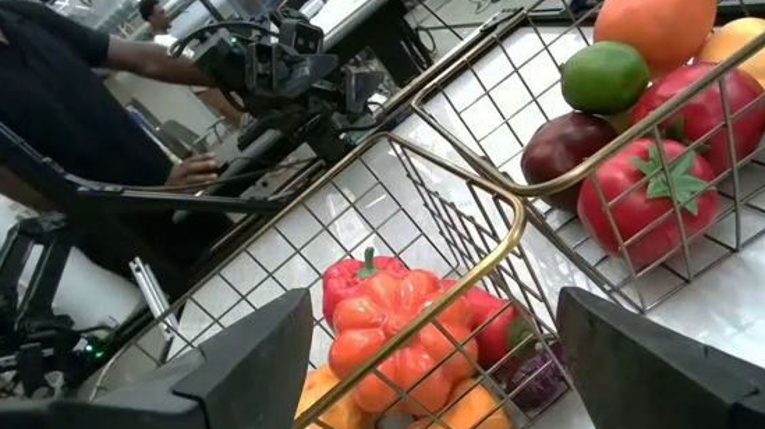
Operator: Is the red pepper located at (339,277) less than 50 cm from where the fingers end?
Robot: yes
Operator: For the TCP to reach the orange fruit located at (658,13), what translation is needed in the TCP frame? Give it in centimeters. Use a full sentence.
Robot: In gripper coordinates, the offset from the fingertips to the orange fruit located at (658,13) is 15.9 cm right, 8.7 cm up and 22.2 cm forward.
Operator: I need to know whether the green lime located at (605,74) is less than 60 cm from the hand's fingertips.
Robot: yes
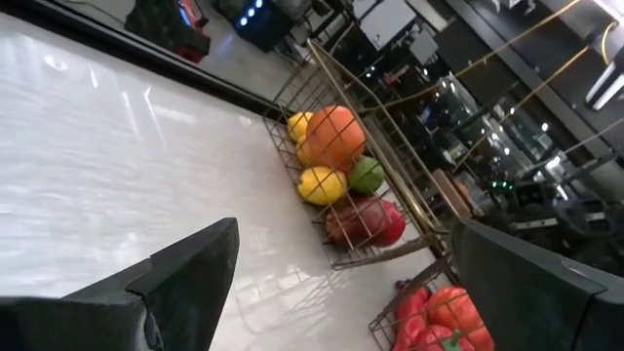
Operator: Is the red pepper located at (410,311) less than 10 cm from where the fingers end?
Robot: no
